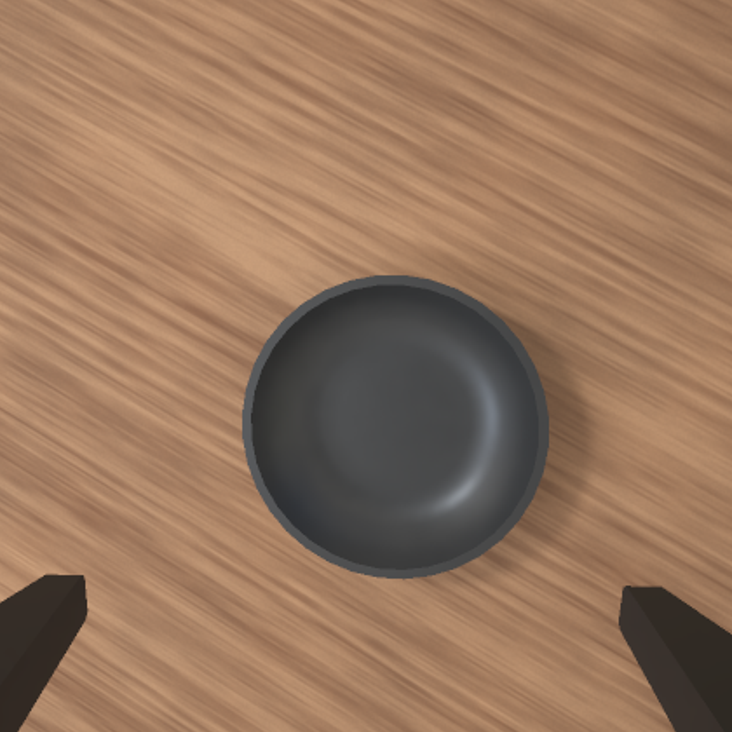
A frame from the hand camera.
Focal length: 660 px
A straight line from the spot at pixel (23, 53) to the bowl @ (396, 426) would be eighteen centimetres long.
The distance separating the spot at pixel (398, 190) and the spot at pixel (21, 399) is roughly sixteen centimetres.
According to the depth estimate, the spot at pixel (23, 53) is twenty-three centimetres from the camera.
